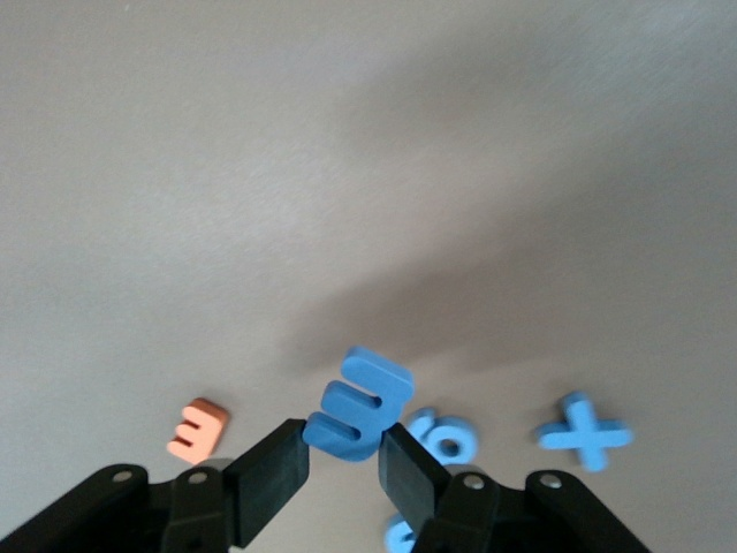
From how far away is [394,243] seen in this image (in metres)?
0.192

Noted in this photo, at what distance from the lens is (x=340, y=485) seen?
0.229 m

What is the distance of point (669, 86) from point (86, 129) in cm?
23.6

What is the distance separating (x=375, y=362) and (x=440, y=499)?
1.74 inches

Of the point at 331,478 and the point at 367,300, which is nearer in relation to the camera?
the point at 367,300

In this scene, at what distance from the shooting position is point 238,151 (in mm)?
188

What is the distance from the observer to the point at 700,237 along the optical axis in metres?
0.179

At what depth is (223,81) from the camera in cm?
18.1

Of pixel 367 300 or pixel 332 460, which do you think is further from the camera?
pixel 332 460

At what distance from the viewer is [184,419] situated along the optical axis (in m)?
0.223

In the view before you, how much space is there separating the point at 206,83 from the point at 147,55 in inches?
1.04

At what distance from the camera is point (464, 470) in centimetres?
12.3

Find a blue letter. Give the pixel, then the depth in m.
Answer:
(358, 406), 0.139 m

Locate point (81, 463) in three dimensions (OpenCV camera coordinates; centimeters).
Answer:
(-15.9, 10.0, 24.2)

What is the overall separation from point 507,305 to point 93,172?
0.192 m

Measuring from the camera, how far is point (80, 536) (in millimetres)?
90

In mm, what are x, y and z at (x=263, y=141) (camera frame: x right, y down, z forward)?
(-45, -58, 186)

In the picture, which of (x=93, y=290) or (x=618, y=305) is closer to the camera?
(x=618, y=305)
